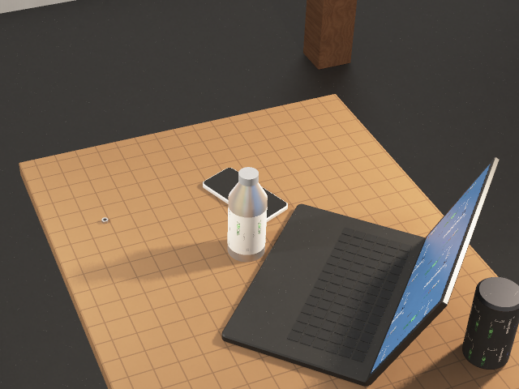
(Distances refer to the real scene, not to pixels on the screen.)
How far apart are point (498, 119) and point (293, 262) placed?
7.313ft

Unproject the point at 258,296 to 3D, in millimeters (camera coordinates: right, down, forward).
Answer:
(-2, 150, 1471)

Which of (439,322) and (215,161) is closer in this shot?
(439,322)

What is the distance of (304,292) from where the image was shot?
58.24 inches

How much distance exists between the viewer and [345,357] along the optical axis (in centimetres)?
138.2

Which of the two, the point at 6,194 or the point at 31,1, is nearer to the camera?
the point at 6,194

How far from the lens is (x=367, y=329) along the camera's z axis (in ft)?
4.67

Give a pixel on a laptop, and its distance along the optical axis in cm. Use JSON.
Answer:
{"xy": [353, 288], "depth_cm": 149.1}

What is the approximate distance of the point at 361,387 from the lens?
1.36 meters

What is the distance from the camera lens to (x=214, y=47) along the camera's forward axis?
3.90 metres

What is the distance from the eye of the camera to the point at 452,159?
337.8 cm

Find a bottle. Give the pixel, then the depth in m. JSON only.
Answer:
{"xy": [246, 217], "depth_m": 1.489}

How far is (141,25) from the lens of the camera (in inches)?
158.23

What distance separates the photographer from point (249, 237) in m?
1.51

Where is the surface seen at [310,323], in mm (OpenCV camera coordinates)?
(73, 185, 1429)

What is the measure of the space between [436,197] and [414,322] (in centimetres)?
196.9

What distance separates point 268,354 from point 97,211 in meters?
0.41

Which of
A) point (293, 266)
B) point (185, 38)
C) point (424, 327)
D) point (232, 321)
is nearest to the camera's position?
point (424, 327)

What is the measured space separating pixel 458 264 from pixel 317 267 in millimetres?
304
